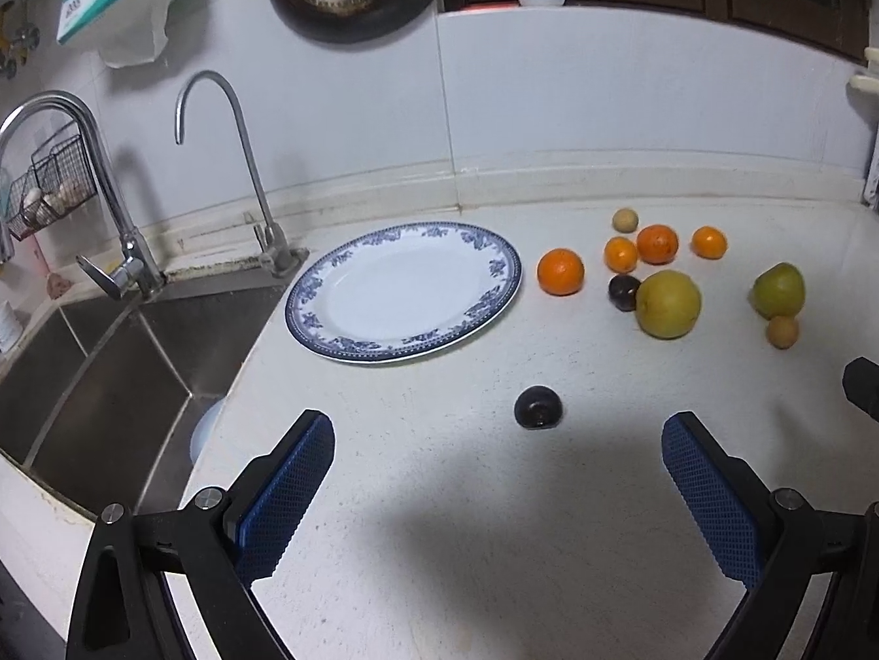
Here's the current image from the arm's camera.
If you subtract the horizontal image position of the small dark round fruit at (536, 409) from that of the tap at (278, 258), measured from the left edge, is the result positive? no
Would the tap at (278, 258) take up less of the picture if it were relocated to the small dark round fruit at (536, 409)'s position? no
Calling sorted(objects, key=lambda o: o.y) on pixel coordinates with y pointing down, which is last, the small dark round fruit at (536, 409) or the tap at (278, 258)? the small dark round fruit
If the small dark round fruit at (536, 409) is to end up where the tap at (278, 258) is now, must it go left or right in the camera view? left
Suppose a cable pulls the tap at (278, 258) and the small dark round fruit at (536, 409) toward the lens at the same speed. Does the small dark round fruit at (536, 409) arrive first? yes
